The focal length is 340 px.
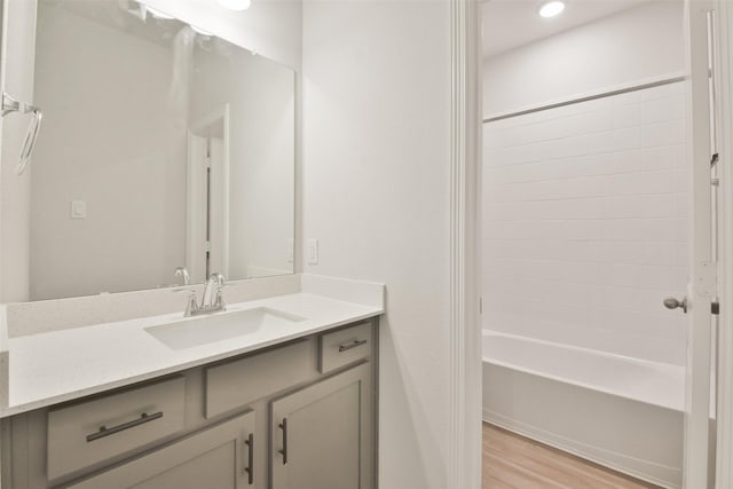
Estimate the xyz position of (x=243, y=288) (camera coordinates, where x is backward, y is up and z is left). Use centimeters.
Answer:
(-160, -20, 58)

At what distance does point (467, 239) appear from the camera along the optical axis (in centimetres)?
121

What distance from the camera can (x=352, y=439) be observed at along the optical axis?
1.33 meters

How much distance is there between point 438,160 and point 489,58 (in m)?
2.07

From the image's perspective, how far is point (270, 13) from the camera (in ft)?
5.56

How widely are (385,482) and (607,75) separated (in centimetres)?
275

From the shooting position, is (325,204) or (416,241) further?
(325,204)

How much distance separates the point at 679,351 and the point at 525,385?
0.96 meters

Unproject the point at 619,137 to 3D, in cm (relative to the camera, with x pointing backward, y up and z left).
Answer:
(-225, 71, -167)

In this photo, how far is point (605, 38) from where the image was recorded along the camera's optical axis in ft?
7.37

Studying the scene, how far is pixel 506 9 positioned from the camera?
2.18 m

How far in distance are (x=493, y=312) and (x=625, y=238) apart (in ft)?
3.51

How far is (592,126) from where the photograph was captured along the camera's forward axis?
2.35 meters

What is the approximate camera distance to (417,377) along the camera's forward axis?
4.38 ft

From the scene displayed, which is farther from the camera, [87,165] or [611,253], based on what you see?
[611,253]

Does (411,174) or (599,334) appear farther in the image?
(599,334)

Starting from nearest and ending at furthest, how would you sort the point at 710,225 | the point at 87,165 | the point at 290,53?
1. the point at 710,225
2. the point at 87,165
3. the point at 290,53

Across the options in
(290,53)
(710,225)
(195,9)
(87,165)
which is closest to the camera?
(710,225)

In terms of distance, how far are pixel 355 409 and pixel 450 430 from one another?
37 centimetres

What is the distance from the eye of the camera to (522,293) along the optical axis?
2.67 metres

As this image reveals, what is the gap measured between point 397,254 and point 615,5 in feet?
7.21

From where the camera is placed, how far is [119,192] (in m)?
1.26

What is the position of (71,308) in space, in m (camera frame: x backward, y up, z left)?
(-1.13, -0.21, 0.98)
